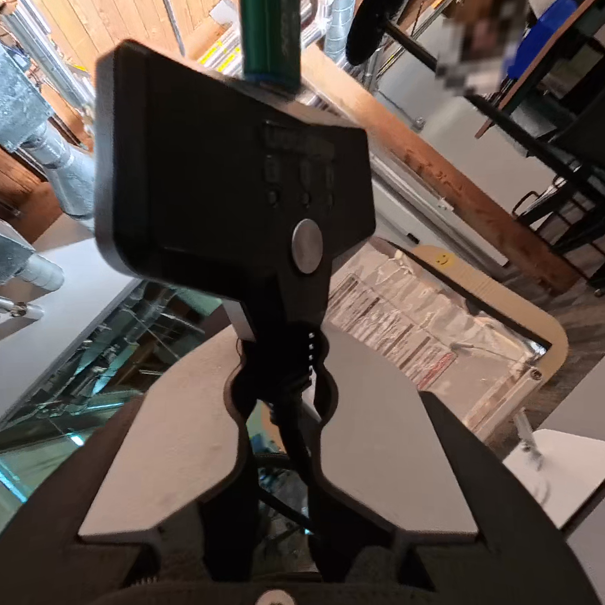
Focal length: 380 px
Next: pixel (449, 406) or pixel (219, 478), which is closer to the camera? Pixel (219, 478).
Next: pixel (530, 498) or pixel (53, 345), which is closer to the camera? Pixel (530, 498).
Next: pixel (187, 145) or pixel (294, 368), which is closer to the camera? Pixel (187, 145).
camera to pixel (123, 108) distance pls Roughly 2.7 inches.
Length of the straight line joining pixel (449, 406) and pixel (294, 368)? Roughly 14.9 inches.
